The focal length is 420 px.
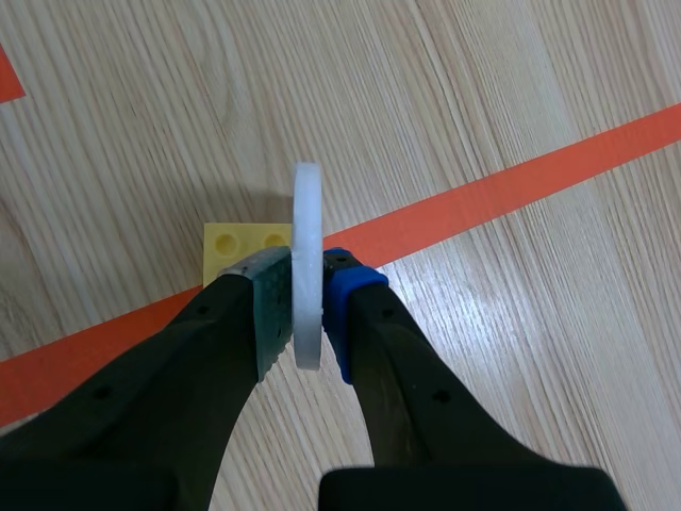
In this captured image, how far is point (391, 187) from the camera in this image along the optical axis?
0.189 meters

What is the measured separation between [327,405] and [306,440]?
0.052ft

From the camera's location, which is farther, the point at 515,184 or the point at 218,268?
the point at 515,184

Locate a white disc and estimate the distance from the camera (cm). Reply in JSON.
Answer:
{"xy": [308, 257], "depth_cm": 9.2}

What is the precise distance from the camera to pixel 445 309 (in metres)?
0.194

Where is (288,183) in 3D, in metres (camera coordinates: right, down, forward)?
(-0.024, -0.029, 0.174)

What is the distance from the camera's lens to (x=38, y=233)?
14.4 centimetres

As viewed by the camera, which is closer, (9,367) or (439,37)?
(9,367)

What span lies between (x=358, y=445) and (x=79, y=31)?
0.196 meters

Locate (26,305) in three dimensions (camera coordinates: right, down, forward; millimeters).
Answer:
(-110, 18, 141)

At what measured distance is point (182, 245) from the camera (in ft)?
0.522

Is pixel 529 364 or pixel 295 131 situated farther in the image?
pixel 529 364

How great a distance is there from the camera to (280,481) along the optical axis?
16.6cm

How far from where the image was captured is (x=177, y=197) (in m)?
0.159

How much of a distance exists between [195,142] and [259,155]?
25 mm

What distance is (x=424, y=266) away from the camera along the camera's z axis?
0.192 meters

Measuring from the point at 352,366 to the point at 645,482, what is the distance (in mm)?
231

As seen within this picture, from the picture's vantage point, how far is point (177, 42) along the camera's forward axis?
6.41 inches
